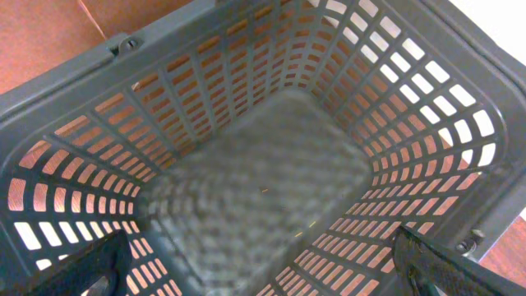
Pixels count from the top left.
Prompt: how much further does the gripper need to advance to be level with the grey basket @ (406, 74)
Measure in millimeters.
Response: Approx. 243 millimeters

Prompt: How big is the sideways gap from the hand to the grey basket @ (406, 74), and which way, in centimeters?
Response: 16.5 centimeters right

